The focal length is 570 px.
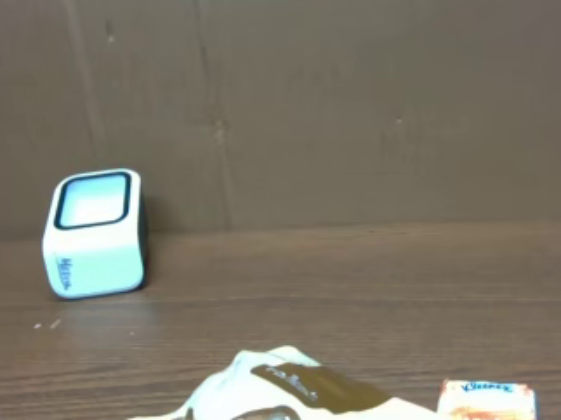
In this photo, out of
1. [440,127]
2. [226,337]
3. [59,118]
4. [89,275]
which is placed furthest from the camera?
[59,118]

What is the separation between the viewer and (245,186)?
0.636 meters

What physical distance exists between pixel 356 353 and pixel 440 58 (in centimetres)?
30.7

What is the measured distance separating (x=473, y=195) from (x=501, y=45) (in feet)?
0.493

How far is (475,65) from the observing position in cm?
55.1

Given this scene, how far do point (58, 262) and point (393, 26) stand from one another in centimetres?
38.8

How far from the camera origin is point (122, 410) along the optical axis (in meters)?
0.380

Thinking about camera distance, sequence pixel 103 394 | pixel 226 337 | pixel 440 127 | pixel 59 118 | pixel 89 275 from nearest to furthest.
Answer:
pixel 103 394 < pixel 226 337 < pixel 89 275 < pixel 440 127 < pixel 59 118

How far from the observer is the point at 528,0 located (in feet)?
1.721

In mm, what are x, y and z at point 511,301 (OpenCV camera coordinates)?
(189, 75, 454)

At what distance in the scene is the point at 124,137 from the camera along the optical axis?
0.639 meters

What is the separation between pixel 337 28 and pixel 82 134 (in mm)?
306

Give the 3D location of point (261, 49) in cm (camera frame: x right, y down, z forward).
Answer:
(-1.9, -16.1, 57.9)

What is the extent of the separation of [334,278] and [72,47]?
371mm

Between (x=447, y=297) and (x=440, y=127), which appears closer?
(x=447, y=297)

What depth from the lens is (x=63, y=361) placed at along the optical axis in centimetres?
44.2

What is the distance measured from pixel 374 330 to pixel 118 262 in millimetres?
245

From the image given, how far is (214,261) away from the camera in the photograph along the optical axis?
0.582m

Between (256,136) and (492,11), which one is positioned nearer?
(492,11)

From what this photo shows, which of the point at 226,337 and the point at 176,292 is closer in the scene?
the point at 226,337

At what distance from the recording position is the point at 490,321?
431mm

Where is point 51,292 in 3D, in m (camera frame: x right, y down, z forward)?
(-0.226, 0.082, 0.553)

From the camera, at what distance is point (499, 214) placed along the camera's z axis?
0.599m
